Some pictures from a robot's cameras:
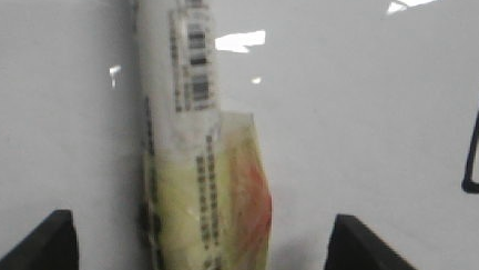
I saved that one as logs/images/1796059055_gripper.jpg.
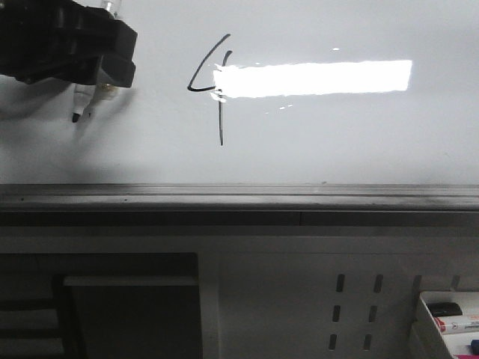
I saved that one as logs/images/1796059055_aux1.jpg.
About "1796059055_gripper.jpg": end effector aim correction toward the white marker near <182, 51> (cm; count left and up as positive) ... (0, 4)
